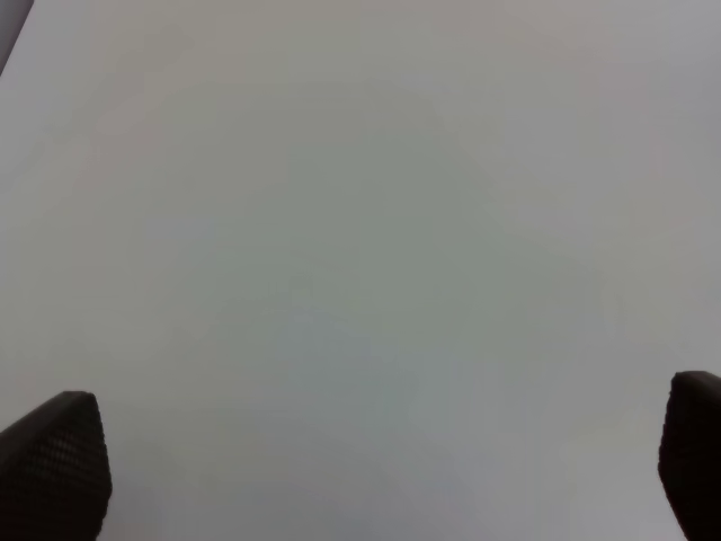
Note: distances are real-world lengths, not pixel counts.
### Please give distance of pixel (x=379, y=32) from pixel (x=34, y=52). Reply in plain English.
Measured point to point, pixel (x=379, y=32) and pixel (x=34, y=52) are 25.7 centimeters apart.

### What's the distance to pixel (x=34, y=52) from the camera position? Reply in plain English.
The distance between the camera and pixel (x=34, y=52) comes out to 51.1 centimeters.

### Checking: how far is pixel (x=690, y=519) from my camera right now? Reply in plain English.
Relative to the camera, pixel (x=690, y=519) sits at a depth of 11.2 centimeters.

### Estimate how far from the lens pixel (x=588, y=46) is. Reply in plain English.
The camera sees pixel (x=588, y=46) at a depth of 53.8 centimeters.

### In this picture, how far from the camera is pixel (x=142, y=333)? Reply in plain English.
The depth of pixel (x=142, y=333) is 39.6 centimeters.

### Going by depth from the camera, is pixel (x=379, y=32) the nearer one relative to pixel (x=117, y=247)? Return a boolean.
false

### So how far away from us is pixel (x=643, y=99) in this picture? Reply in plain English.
The depth of pixel (x=643, y=99) is 50.9 centimeters.

